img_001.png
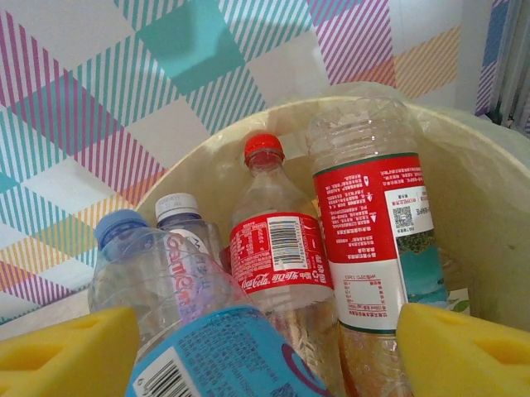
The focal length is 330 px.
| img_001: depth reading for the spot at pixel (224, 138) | 0.260 m |
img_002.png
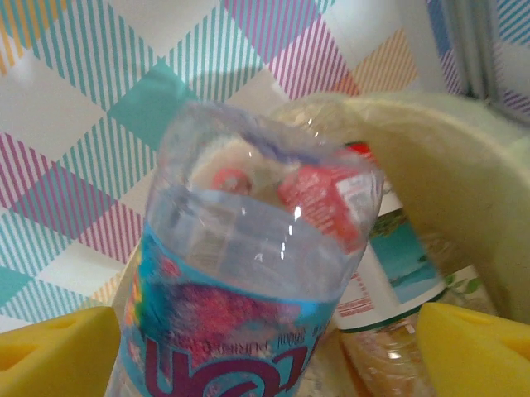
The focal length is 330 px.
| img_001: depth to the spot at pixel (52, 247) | 0.558 m |
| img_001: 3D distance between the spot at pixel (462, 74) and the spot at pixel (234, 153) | 0.399 m |
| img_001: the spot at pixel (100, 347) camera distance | 0.074 m |
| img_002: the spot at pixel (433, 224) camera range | 0.241 m |
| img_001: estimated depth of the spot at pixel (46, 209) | 0.489 m |
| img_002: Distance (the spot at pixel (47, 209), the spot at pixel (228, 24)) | 0.315 m |
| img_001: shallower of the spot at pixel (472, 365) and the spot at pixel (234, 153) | The spot at pixel (472, 365) |
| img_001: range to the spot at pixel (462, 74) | 0.469 m |
